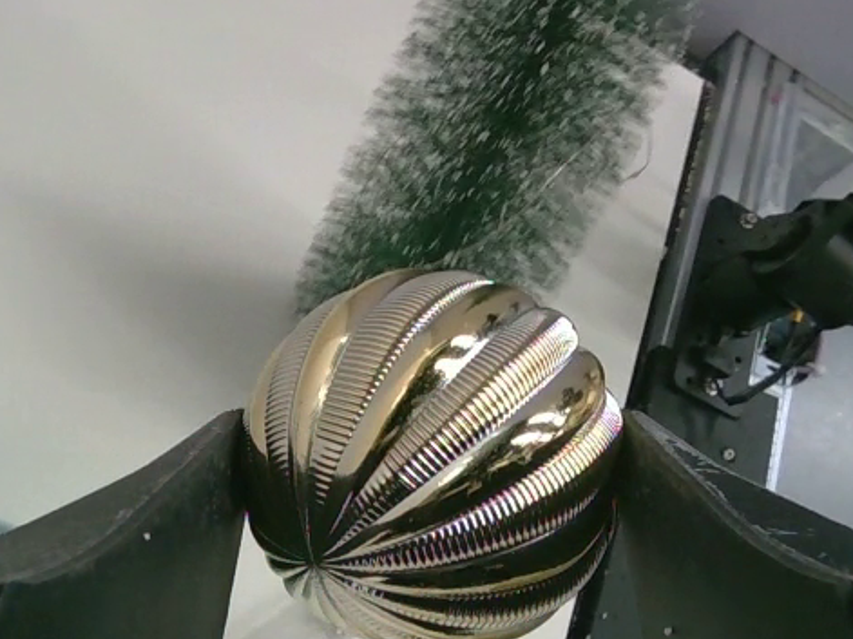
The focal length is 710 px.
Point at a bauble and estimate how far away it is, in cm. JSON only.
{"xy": [435, 455], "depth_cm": 11.5}
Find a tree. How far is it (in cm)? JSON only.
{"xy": [511, 120], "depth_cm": 25.9}
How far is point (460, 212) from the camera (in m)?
0.28
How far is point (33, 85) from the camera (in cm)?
46.2
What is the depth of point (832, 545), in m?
0.08
